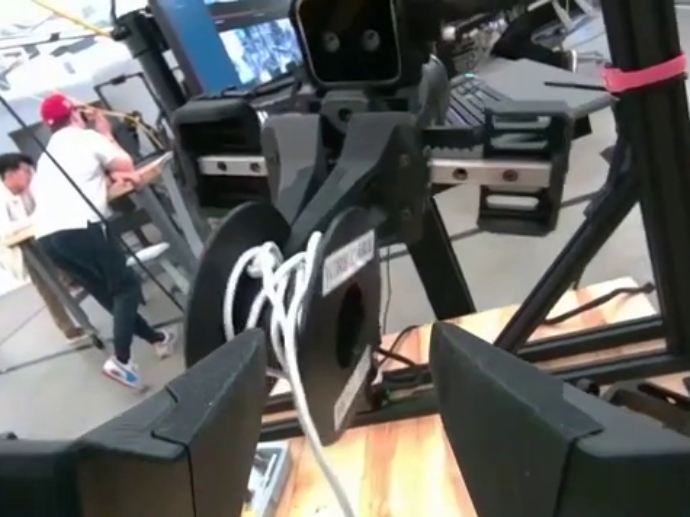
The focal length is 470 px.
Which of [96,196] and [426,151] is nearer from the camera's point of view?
[426,151]

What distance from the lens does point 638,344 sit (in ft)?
1.79

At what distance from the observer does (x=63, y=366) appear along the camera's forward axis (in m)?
3.28

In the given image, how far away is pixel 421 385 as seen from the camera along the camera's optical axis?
24.38 inches

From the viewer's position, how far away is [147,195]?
2715mm

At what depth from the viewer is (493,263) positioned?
2.25 m

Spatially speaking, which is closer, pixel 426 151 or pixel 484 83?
pixel 426 151

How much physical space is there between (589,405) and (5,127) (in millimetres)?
5258

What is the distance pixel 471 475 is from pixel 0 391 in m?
4.28

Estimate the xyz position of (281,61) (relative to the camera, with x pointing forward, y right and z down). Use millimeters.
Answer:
(1059, -146, -445)

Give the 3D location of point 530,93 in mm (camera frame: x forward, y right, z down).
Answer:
(941, 359, -320)

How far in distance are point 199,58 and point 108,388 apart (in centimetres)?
254.4

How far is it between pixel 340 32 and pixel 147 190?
2.77 m

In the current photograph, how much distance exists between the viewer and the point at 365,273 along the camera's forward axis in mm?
169

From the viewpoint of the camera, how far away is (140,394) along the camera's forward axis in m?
2.50

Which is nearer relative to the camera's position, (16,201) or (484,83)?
(484,83)

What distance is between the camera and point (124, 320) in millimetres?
2514

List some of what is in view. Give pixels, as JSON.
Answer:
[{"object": "free white strand", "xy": [304, 414]}]
